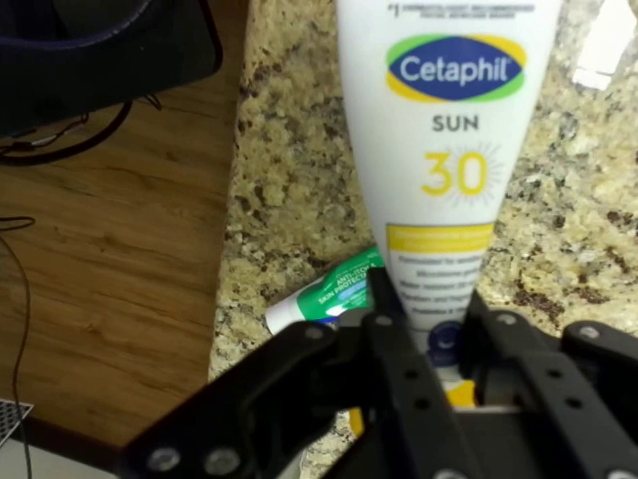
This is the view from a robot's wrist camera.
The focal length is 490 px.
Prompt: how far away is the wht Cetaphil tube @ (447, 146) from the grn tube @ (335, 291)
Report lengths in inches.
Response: Just about 6.4 inches.

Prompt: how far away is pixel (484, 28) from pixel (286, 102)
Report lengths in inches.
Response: Just about 6.0 inches.

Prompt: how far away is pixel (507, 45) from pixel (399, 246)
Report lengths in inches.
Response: Just about 2.3 inches.

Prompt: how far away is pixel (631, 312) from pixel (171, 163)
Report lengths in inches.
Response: Just about 45.3 inches.

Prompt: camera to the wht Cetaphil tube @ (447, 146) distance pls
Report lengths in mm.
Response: Around 129 millimeters.

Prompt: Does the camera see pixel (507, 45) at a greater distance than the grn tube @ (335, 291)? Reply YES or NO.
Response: NO

